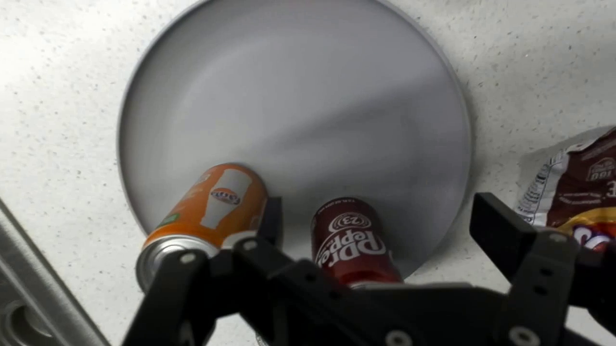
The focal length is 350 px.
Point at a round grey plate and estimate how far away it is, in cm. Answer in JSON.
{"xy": [300, 89], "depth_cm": 25.8}
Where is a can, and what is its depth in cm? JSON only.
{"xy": [212, 219], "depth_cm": 19.8}
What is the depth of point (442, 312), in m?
0.085
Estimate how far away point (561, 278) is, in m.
0.086
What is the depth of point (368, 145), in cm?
27.2
